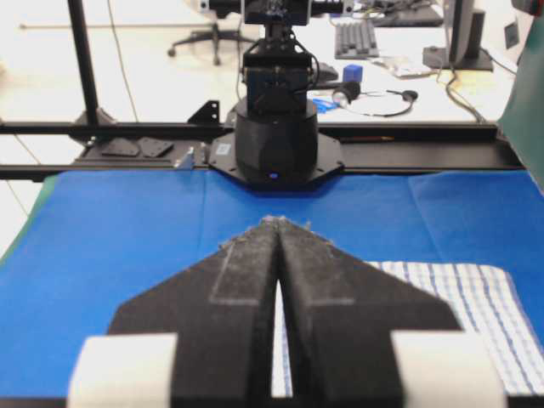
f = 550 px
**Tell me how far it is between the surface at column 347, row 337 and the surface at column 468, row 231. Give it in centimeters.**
63.1 centimeters

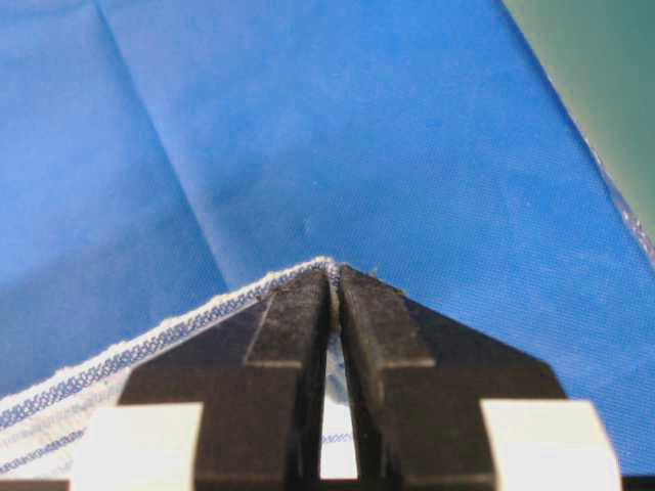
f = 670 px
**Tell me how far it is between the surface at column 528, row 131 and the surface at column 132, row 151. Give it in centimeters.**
16.7 centimeters

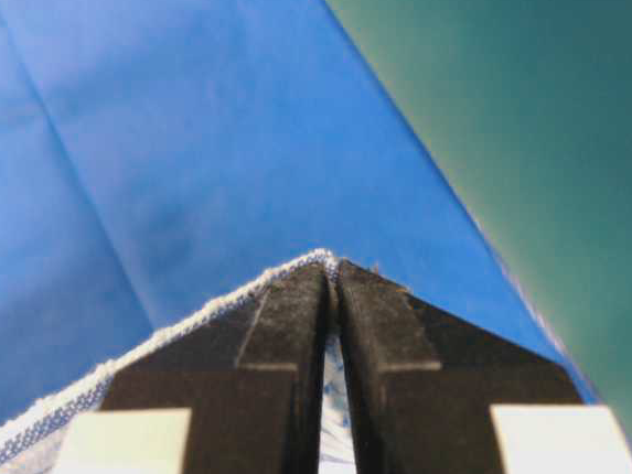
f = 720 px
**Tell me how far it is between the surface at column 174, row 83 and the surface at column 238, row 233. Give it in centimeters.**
9.8 centimeters

